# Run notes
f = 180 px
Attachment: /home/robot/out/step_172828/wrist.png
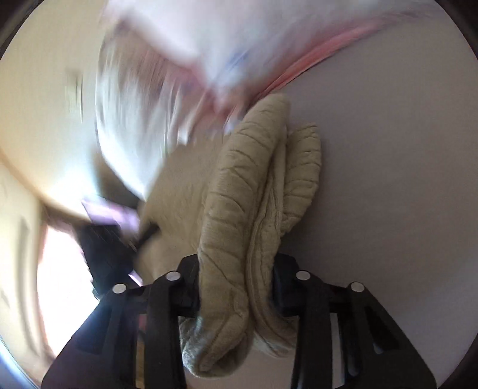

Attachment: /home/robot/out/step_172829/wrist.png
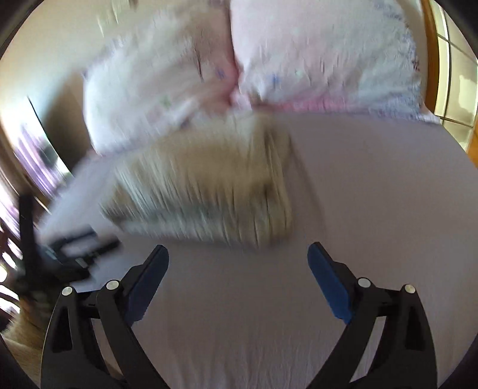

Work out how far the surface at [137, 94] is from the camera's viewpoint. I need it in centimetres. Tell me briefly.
33.3 cm from the camera.
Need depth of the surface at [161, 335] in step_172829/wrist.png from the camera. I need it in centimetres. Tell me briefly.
Depth: 11.9 cm.
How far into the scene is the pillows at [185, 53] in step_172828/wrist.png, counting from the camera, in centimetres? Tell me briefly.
The depth is 20.9 cm.
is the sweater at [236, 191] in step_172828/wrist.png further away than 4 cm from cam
yes
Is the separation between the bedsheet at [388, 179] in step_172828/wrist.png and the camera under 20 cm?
yes
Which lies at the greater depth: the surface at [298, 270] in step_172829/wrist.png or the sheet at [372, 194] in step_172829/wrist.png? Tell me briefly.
That would be the sheet at [372, 194] in step_172829/wrist.png.
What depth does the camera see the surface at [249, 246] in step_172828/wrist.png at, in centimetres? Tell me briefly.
The surface at [249, 246] in step_172828/wrist.png sits about 9.3 cm away.
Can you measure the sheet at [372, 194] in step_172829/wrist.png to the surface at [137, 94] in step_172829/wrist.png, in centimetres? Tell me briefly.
Around 48.1 cm, point to point.
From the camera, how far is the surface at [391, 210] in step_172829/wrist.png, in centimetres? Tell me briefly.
It's roughly 14.0 cm from the lens.
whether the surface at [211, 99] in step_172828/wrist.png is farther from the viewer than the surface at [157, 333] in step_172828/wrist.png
yes
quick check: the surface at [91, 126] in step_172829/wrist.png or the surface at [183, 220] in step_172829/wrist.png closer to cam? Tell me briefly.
The nearer one is the surface at [183, 220] in step_172829/wrist.png.
